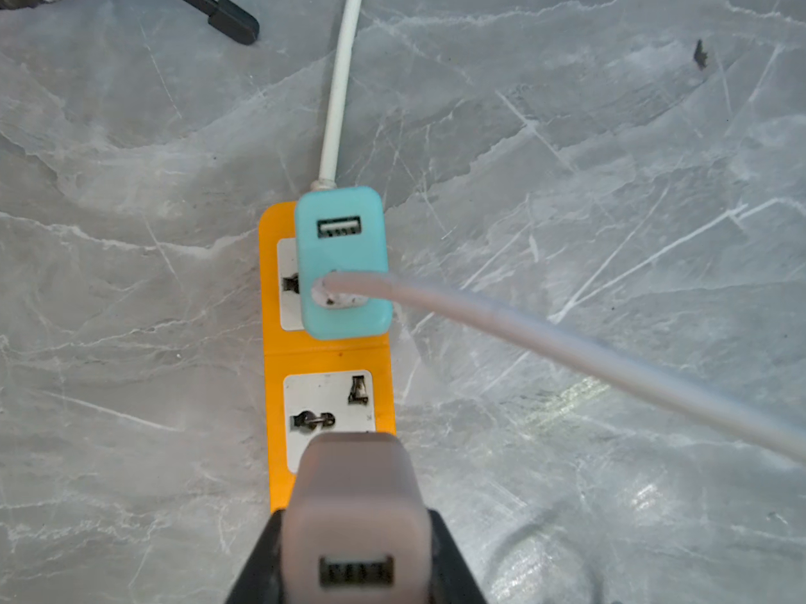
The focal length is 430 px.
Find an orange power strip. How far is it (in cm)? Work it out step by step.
Pixel: (313, 367)
Endpoints: (265, 357), (389, 351)
Apparent span = √((389 - 265)² + (357 - 351)²) = 124 px
True span ≈ 4.8 cm
Distance from the camera = focal length × true span / apparent span = 430 × 4.8 / 124 = 16.6 cm
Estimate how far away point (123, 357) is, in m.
0.20
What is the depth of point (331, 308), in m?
0.12
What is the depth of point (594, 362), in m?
0.19
